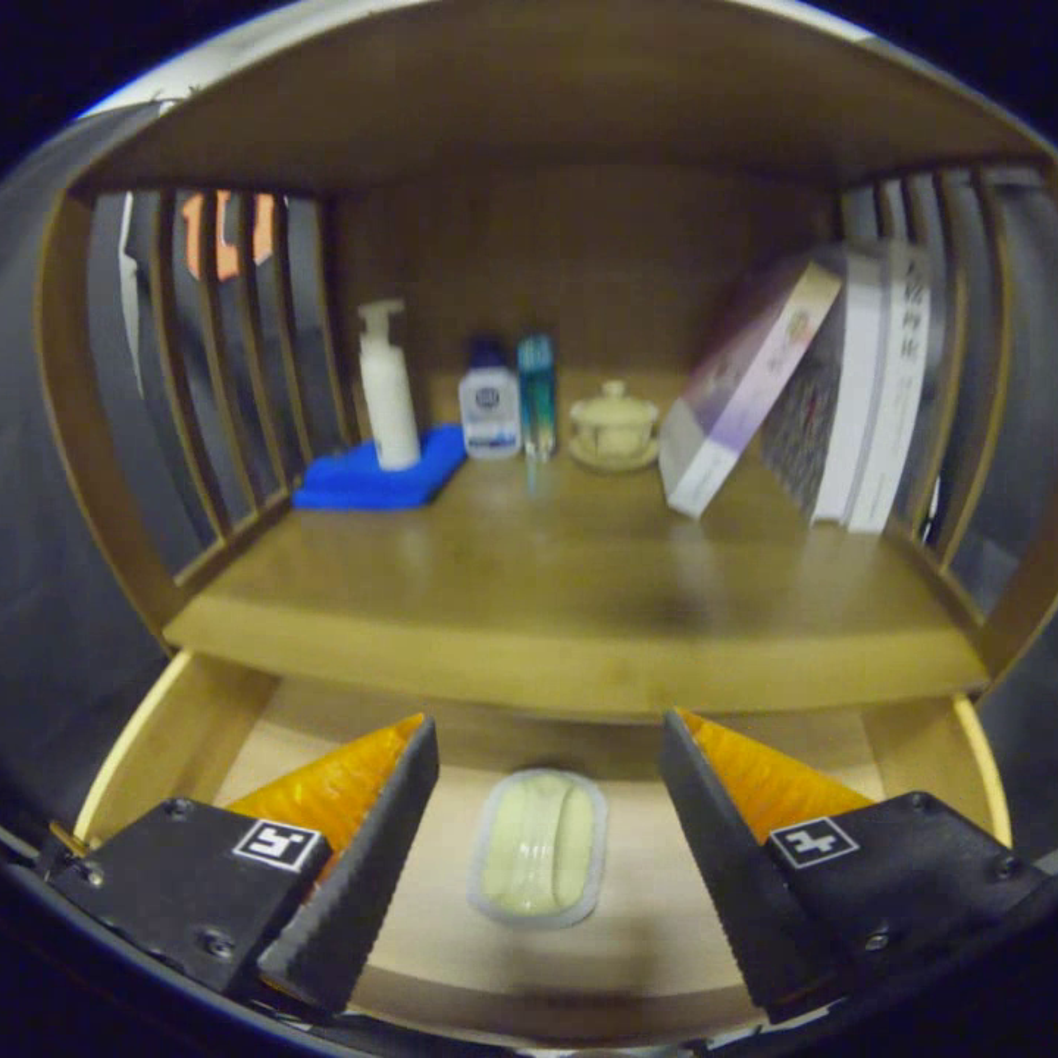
**Given that the wooden drawer seen at (178,735) won't move, must the white pump bottle go left or right to reach it?**
left

**Which way, left or right, should the blue cloth seen at (375,478) be dragged across the image to reach the lidded ceramic cup?**
right

**Looking at the frame, which way is the white pump bottle from the wooden drawer seen at (178,735), up or down?**
up

**Imagine the robot picked up the wooden drawer seen at (178,735) and placed it at the lidded ceramic cup. Would it have moved the object closer to the camera or farther from the camera?**
farther

**So to get the blue cloth seen at (375,478) to the wooden drawer seen at (178,735), are we moving it closer to the camera or farther from the camera?**
closer

**Which way in the image, up or down, should the robot move the wooden drawer seen at (178,735) to put it at the blue cloth seen at (375,478)?**
up

**Answer down or up: on screen, which way is the lidded ceramic cup from the wooden drawer seen at (178,735)?**
up

**The wooden drawer seen at (178,735) is where the white pump bottle needs to go. Does it have to move closer to the camera or farther from the camera?**
closer

